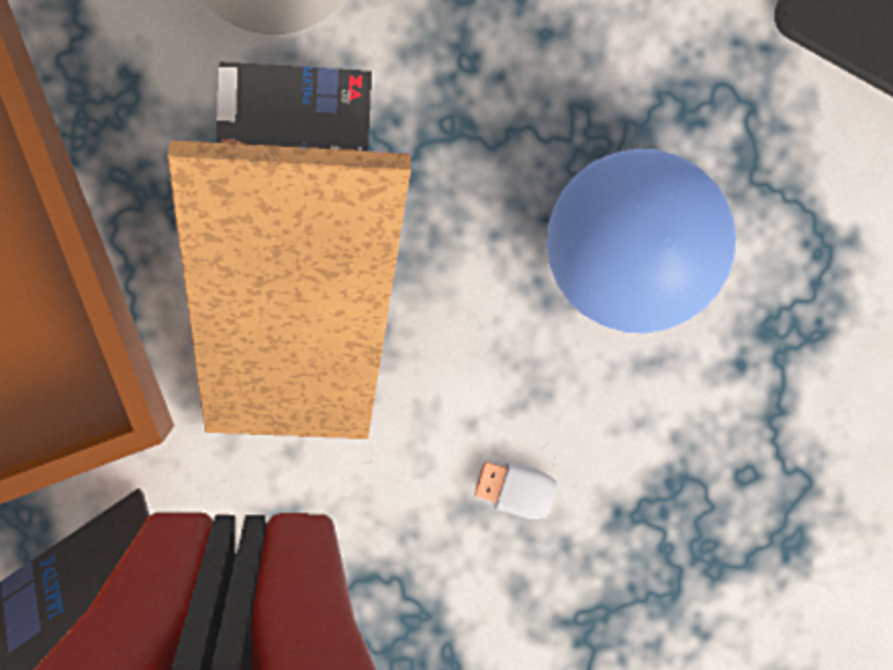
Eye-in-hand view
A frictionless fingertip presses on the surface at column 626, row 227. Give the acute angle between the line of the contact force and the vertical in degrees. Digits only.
25
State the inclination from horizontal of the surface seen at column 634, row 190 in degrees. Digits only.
38
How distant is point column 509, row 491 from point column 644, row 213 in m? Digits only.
0.125
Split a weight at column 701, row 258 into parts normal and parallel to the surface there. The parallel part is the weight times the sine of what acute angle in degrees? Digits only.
25
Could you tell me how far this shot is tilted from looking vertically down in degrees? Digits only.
9
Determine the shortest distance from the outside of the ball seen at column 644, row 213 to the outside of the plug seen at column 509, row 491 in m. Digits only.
0.066
